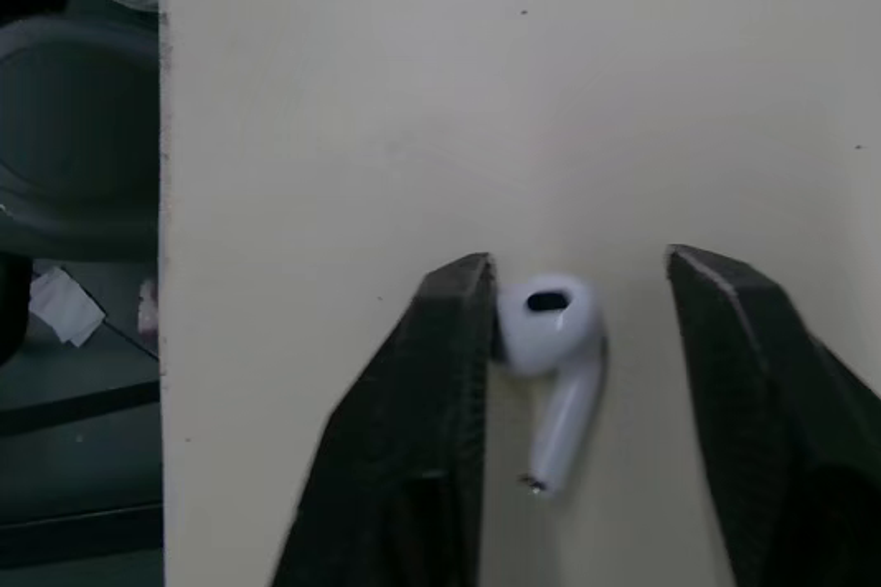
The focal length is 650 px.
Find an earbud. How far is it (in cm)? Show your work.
Position in the image: (551, 327)
Opposite edges: (542, 275), (572, 463)
Span in pixels = √((572 − 542)² + (463 − 275)²) = 190 px
Real span ≈ 2.8 cm
Distance from the camera = focal length × real span / span in pixels = 650 × 2.8 / 190 = 9.6 cm
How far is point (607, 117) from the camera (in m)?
0.10
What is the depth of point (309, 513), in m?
0.06
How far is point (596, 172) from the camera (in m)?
0.10
